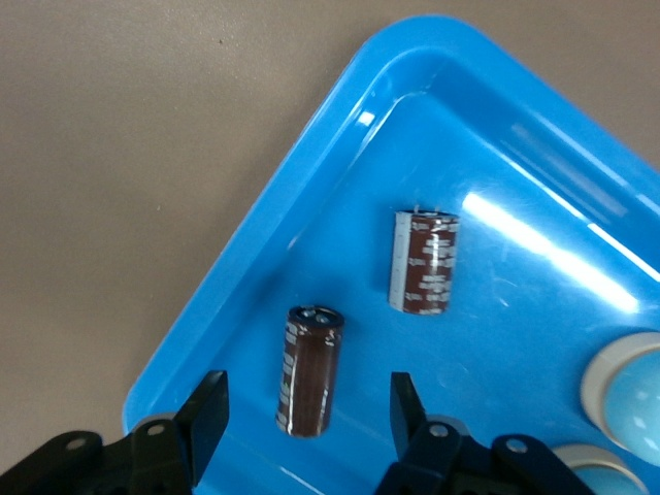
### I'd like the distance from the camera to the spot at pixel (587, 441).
~225 mm

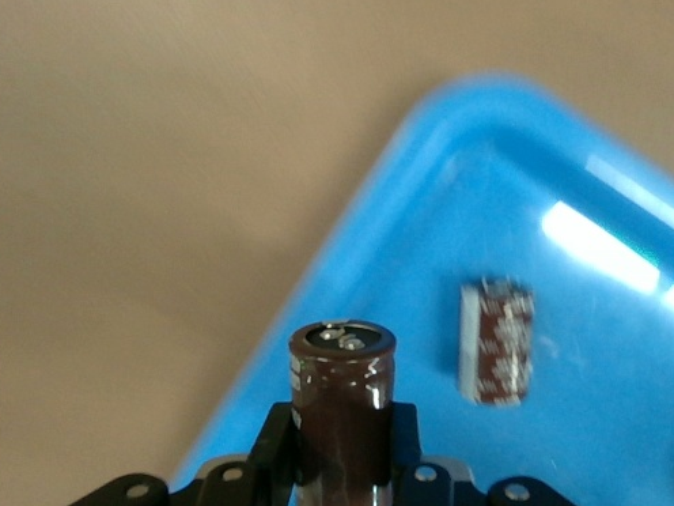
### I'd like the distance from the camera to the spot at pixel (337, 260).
~203 mm

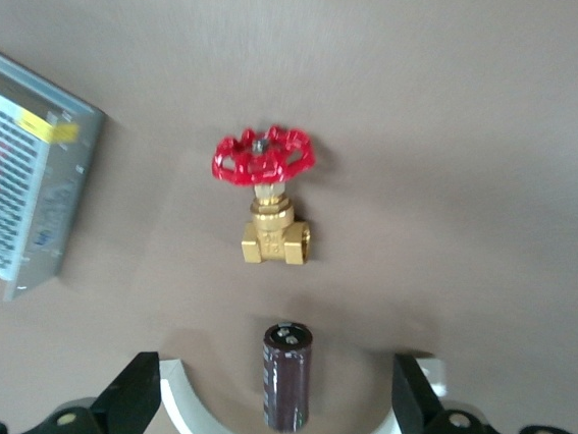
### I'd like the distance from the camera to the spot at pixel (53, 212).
~247 mm

